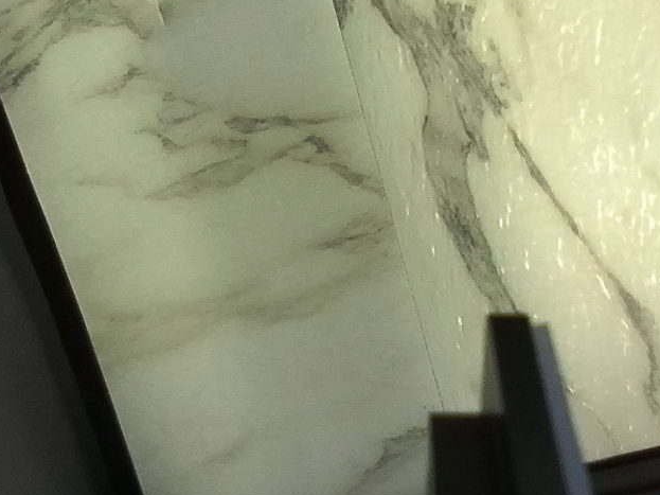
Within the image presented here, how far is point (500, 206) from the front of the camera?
0.53 meters

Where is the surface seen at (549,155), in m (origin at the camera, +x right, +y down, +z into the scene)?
(0.099, -0.041, 0.525)

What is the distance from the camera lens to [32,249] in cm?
55.2

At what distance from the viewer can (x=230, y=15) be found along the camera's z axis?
52.2 cm

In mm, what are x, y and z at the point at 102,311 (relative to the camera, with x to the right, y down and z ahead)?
(-107, 31, 557)

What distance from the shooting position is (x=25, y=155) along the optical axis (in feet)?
1.78

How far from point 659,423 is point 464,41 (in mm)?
203

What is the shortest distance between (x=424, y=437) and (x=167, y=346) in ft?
0.43

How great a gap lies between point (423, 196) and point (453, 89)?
49mm

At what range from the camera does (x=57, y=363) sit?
558 mm

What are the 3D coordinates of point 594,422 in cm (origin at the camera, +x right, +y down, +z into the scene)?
(12.8, 8.4, 55.2)

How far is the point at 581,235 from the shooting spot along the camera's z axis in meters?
0.53

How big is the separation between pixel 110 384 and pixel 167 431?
0.04 metres

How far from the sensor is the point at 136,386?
564 mm

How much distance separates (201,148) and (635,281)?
207 millimetres

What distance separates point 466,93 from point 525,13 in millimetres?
42

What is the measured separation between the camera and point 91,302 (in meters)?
0.56

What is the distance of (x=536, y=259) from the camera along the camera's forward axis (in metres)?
0.54
